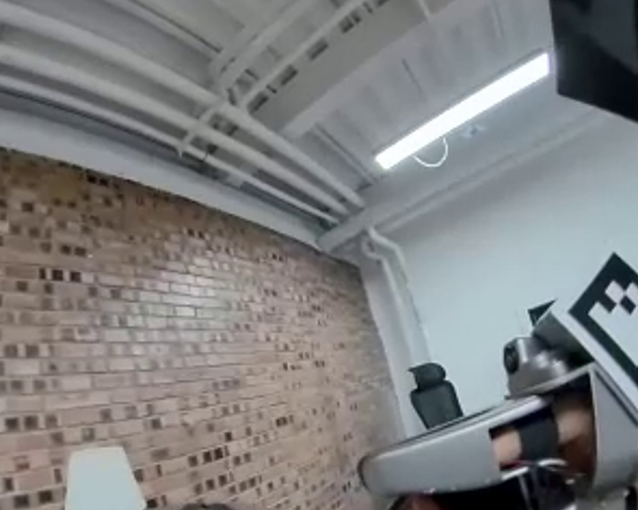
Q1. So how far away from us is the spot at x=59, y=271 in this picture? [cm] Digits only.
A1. 90.9

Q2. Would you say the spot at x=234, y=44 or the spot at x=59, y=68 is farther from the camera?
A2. spot at x=234, y=44

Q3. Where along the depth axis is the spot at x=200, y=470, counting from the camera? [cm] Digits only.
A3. 101.6

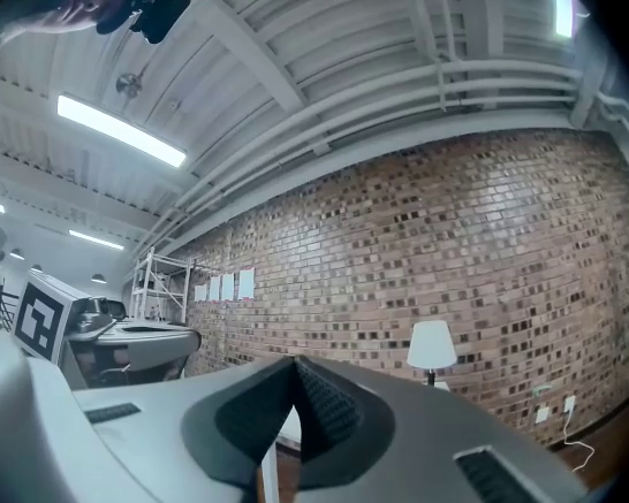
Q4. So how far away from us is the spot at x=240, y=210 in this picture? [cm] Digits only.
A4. 186.9

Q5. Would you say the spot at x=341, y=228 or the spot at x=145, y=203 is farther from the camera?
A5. spot at x=145, y=203

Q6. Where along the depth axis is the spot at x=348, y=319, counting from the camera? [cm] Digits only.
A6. 103.8

